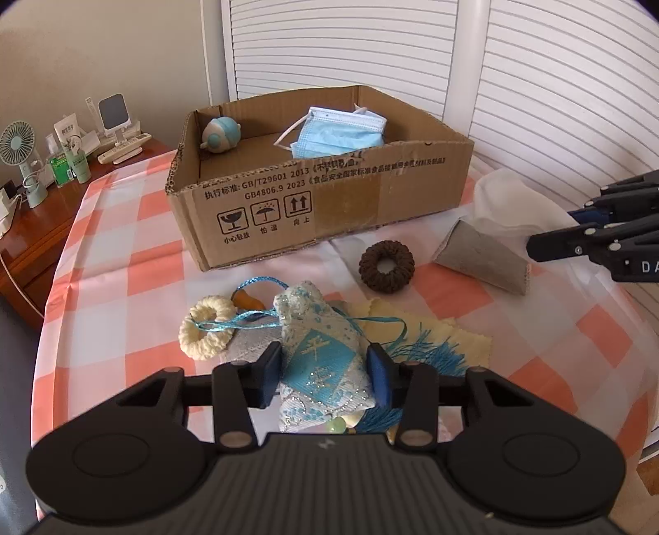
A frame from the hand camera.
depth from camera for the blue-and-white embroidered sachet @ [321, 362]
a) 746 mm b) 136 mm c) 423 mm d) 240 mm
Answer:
b) 136 mm
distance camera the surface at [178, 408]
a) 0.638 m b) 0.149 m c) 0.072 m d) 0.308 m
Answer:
c) 0.072 m
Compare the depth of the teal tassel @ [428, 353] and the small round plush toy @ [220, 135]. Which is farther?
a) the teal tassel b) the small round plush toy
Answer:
b) the small round plush toy
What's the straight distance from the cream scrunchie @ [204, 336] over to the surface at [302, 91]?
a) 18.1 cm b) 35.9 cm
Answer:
b) 35.9 cm
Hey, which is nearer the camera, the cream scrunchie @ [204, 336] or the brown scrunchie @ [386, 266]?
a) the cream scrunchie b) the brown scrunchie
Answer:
a) the cream scrunchie
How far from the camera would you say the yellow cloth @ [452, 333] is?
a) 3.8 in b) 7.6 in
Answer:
b) 7.6 in
